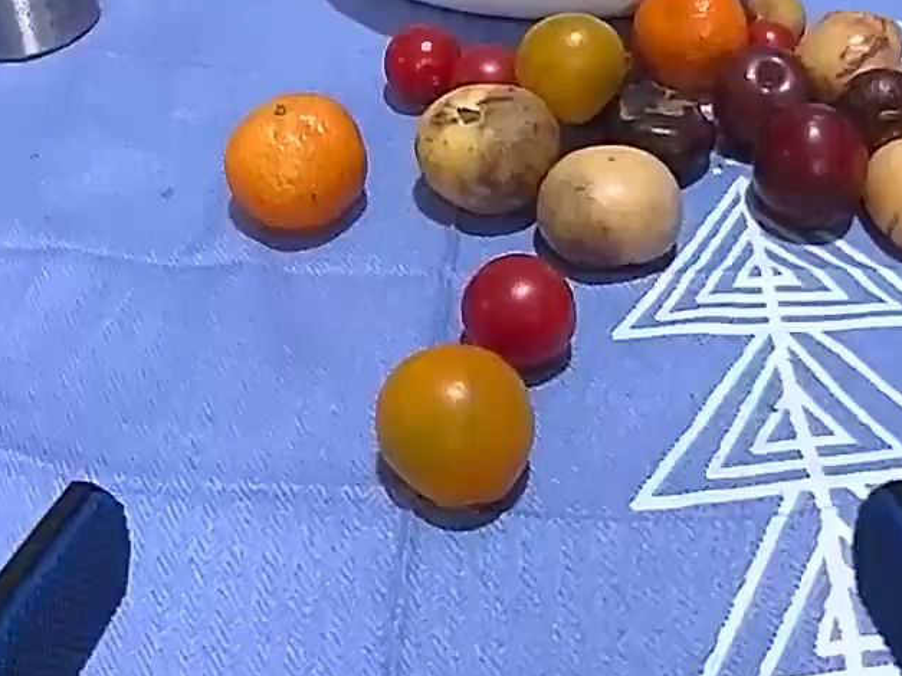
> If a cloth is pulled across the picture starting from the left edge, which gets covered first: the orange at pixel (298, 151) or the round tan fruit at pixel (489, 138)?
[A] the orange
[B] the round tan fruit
[A] the orange
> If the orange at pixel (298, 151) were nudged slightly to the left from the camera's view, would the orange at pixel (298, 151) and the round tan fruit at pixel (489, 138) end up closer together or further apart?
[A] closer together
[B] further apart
[B] further apart
